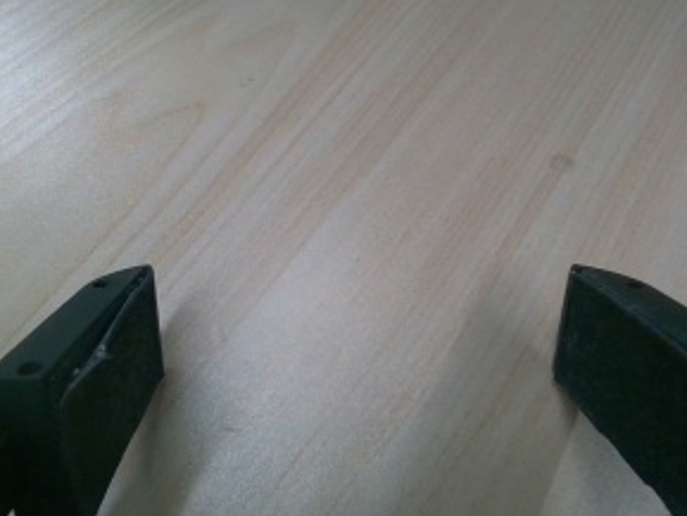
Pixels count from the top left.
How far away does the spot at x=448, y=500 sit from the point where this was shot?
roughly 9.6 centimetres
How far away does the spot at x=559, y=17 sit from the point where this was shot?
roughly 16.8 centimetres
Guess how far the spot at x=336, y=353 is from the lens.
roughly 10.8 centimetres
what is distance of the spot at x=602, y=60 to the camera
roughly 15.9 centimetres
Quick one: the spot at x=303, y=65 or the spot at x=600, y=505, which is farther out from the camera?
the spot at x=303, y=65
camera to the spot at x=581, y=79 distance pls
roughly 15.4 centimetres
